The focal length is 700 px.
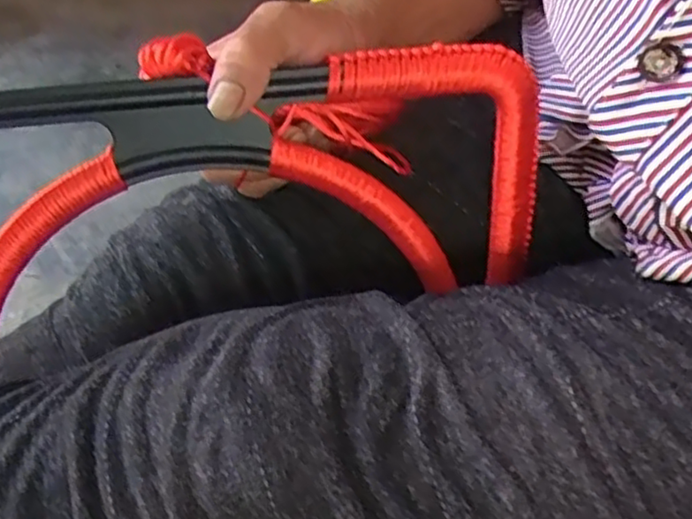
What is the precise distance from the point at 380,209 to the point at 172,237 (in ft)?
0.353

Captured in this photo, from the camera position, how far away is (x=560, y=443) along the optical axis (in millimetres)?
255

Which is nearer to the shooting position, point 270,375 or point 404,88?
point 270,375

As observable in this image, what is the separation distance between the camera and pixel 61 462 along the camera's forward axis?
27.2 centimetres

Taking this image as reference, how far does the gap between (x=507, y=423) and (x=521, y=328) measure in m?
0.043

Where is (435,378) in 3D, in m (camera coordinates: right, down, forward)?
(0.033, 0.045, 0.265)

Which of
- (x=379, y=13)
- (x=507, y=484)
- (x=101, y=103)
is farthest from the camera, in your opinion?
(x=379, y=13)

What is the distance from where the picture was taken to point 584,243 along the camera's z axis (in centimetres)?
38.6

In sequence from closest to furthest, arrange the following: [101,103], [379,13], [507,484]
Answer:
[507,484], [101,103], [379,13]

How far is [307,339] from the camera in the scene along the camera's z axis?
10.94 inches

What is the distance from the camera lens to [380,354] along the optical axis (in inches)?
10.78

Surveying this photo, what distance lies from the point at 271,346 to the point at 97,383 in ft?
0.266

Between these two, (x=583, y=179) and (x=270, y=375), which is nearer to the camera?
(x=270, y=375)

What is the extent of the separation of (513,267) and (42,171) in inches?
25.21

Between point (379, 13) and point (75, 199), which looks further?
point (379, 13)

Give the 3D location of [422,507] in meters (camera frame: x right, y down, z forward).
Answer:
(0.027, 0.087, 0.250)

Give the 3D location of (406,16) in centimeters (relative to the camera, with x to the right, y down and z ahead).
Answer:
(3.2, -12.9, 37.0)

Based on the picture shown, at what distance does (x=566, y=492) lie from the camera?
0.824 ft

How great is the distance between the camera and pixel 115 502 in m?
0.255

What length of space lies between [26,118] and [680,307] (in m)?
0.291

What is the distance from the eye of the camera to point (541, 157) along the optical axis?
0.359 metres

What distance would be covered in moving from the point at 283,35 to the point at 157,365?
152mm

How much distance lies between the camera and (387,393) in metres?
0.262
